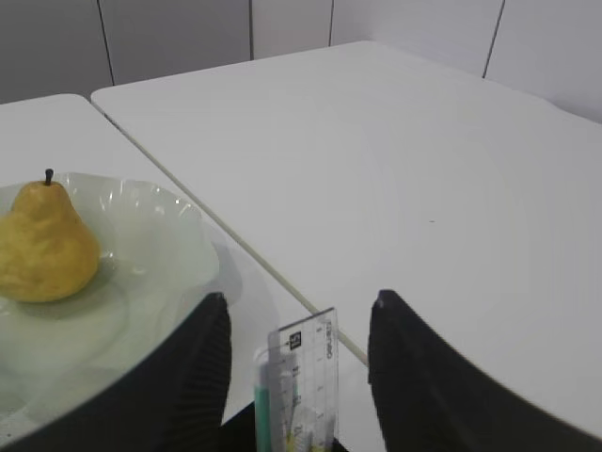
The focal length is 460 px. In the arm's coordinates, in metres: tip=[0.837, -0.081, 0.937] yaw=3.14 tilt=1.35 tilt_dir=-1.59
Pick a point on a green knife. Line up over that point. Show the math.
Green knife: pixel (265, 406)
Spot straight below the gripper: (285, 407)
Gap right in the picture ~ -0.006 m
Gap up in the picture ~ 0.001 m
Picture right, in the arm's axes = (cos(yaw), sin(yaw)) = (cos(3.14), sin(3.14)) = (-1.000, 0.002)
Picture up, in the arm's axes = (-sin(yaw), cos(yaw)) = (-0.002, -1.000)
Move = gap right * picture right + gap up * picture up = -0.006 * (-1.000, 0.002) + 0.001 * (-0.002, -1.000) = (0.006, -0.001) m
Goal = tip + move = (0.837, -0.081) + (0.006, -0.001) = (0.843, -0.082) m
Distance to move = sqrt(0.006**2 + (-0.001)**2) = 0.006 m
Already lined up (within 0.02 m)? 0.006 < 0.02, so yes
